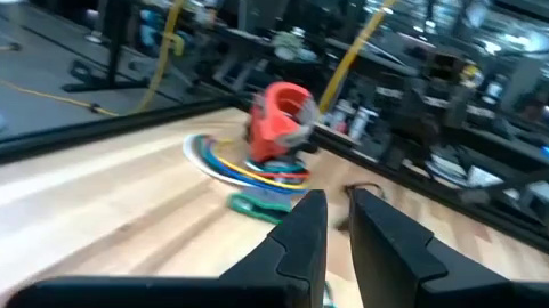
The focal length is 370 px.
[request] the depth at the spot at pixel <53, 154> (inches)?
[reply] Approx. 17.2in
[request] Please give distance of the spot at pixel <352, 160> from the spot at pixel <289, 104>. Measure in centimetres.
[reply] Approx. 22.9cm
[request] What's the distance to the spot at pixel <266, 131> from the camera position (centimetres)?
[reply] Approx. 52.4cm
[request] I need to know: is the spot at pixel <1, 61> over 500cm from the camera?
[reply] Nope
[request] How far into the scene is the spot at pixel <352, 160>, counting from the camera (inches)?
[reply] Approx. 30.3in
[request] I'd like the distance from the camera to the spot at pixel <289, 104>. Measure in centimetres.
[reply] Approx. 61.3cm
